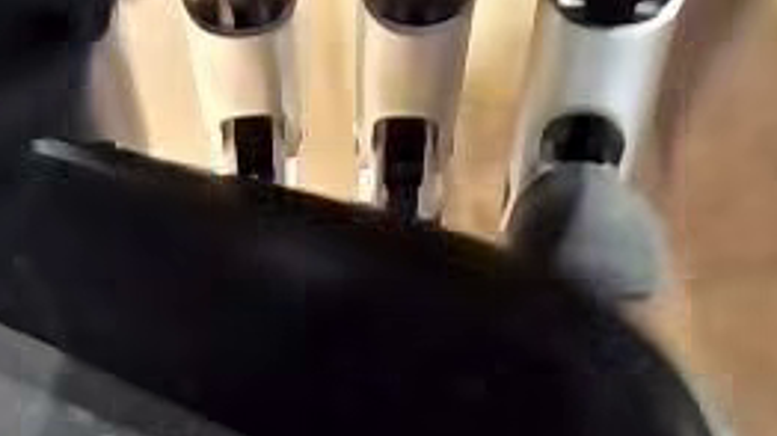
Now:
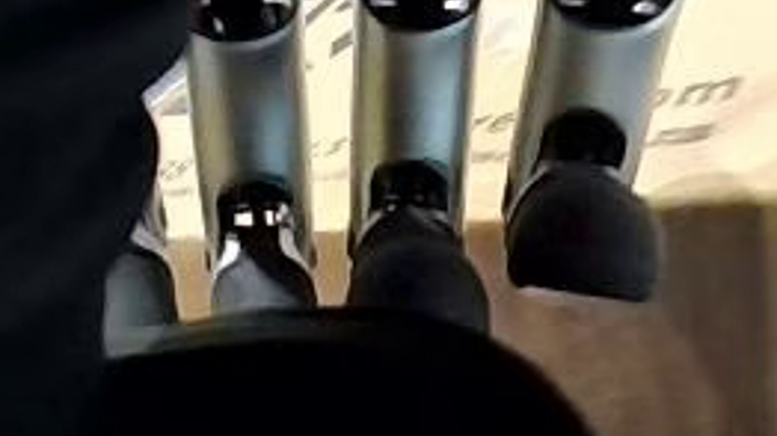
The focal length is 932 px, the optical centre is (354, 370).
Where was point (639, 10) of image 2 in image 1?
on the gripper
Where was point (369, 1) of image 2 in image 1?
on the gripper
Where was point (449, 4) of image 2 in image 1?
on the gripper
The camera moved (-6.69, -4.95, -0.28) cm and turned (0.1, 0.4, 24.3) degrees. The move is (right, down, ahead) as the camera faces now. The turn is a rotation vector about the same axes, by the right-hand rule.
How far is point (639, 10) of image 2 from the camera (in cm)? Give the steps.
Match in image 1: it moves with the camera, so can't triangulate
Depth ≈ 11.7 cm
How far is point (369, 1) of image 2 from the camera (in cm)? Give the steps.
Match in image 1: it moves with the camera, so can't triangulate
Depth ≈ 13.0 cm
